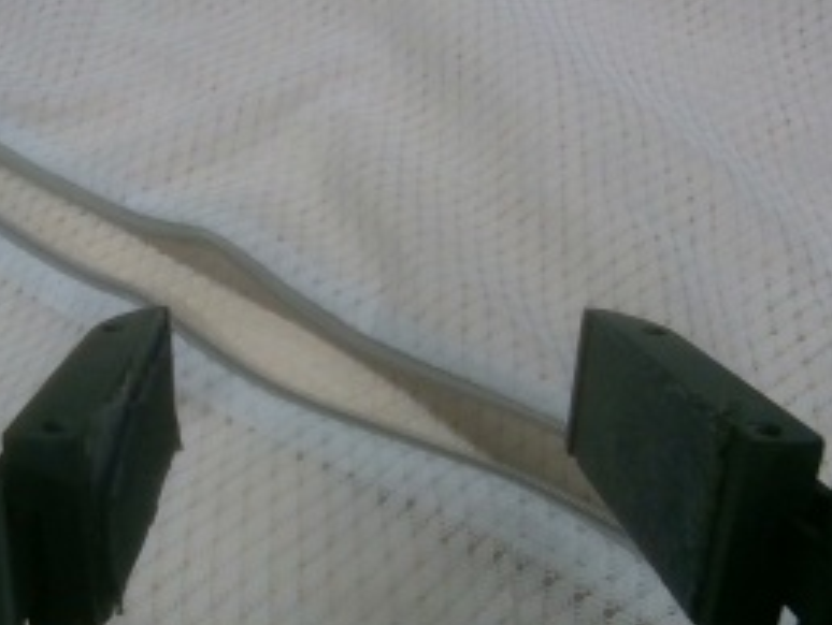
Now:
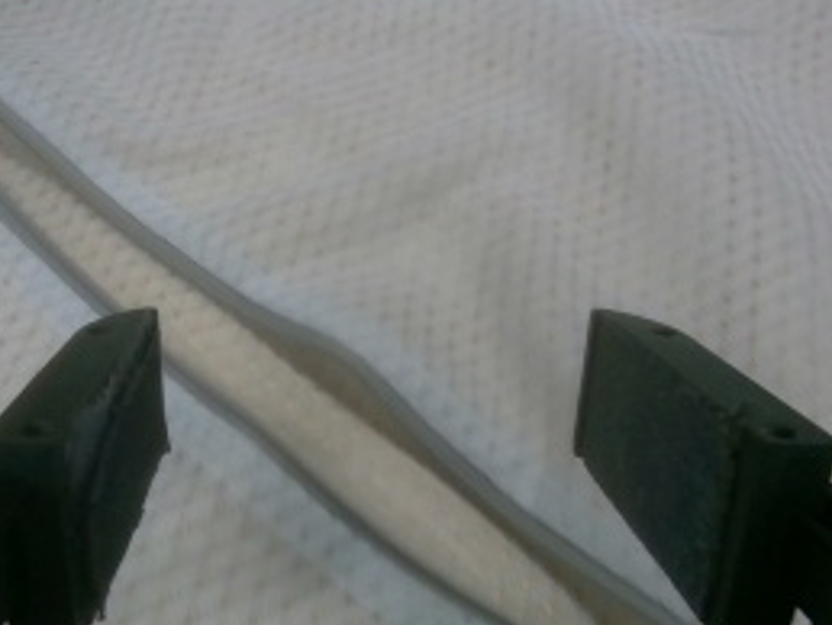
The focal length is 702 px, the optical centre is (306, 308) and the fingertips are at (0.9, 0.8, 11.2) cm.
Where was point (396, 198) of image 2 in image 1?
[251, 119]
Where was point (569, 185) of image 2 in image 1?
[396, 93]
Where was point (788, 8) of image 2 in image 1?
out of view
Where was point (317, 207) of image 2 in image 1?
[184, 134]
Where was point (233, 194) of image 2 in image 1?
[116, 135]
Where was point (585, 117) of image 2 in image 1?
[406, 38]
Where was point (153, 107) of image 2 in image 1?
[41, 75]
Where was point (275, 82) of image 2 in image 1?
[145, 44]
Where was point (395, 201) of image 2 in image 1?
[250, 122]
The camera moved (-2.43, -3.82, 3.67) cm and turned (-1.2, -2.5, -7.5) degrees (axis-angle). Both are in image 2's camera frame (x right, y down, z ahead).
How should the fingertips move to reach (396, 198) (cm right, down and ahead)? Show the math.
Same point in image 1: (251, 119)
Lens distortion: small
Without the rotation = (251, 119) rotated by (1.2, 2.5, 7.5) degrees = (308, 100)
Shift in y = 100 - 198 = -98 px
Pixels from centre = 100 - 308 = -208 px
Depth = (focal length * move down - pixels from centre * move ahead) / shift = (702 * (-3.82) - (-208) * 3.67) / (-98) = (-2681.64 - (-763.36)) / (-98) = -1918.28 / (-98) = 19.6 cm
Right of the camera = (x - centre x) * depth / focal length = (396 - 306) * 19.6 / 702 = 2.5 cm
Down from the camera = (y - centre y) * depth / focal length = (198 - 308) * 19.6 / 702 = -3.1 cm
Offset = (right, down, depth) - fingertips = (2.5, -3.1, 19.6) - (0.9, 0.8, 11.2) = (1.6, -3.9, 8.4) cm
Between the fingers? no
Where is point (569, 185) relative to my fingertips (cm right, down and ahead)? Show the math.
Same point in image 1: (396, 93)
Lens distortion: small
Without the rotation = (396, 93) rotated by (1.2, 2.5, 7.5) degrees = (457, 91)
Shift in x = 457 - 569 = -112 px
Pixels from centre = 457 - 306 = 151 px
Depth = (focal length * move right - pixels from centre * move ahead) / shift = (702 * (-2.43) - 151 * 3.67) / (-112) = (-1705.86 - 554.17) / (-112) = -2260.03 / (-112) = 20.2 cm
Right of the camera = (x - centre x) * depth / focal length = (569 - 306) * 20.2 / 702 = 7.6 cm
Down from the camera = (y - centre y) * depth / focal length = (185 - 308) * 20.2 / 702 = -3.5 cm
Offset = (right, down, depth) - fingertips = (7.6, -3.5, 20.2) - (0.9, 0.8, 11.2) = (6.7, -4.3, 9.0) cm
Between the fingers? no
